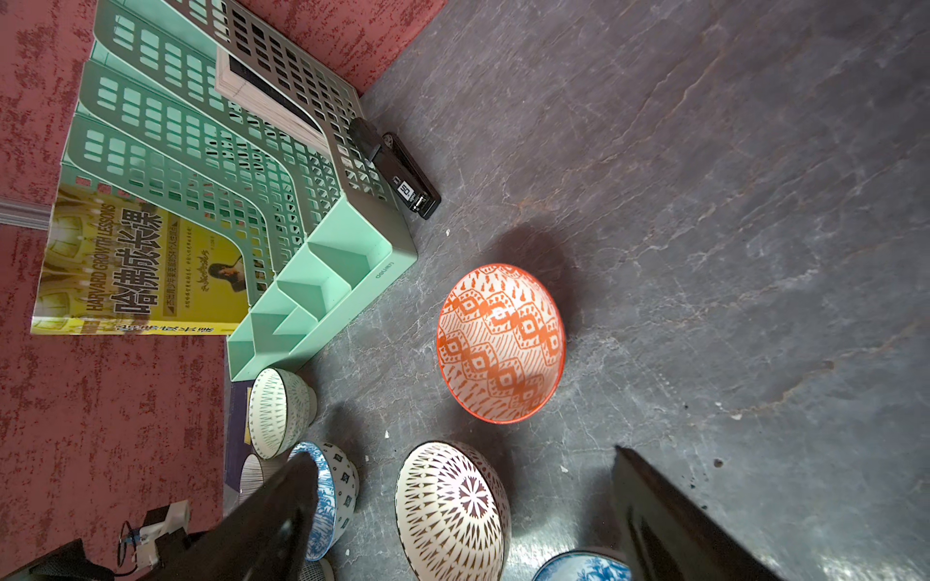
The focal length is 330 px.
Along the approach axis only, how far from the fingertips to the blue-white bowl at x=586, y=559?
5.6 centimetres.
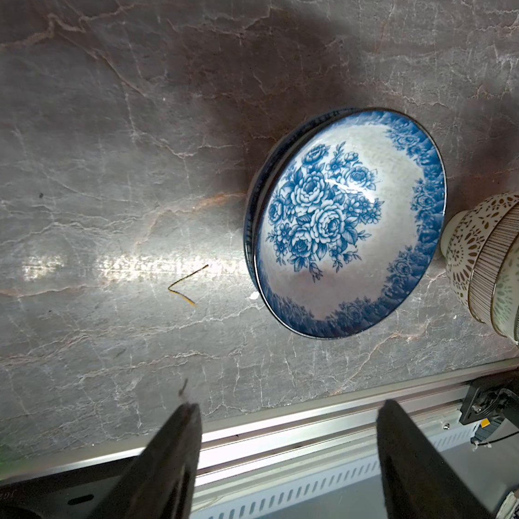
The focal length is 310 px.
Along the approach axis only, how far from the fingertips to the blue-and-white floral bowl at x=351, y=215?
13.5 centimetres.
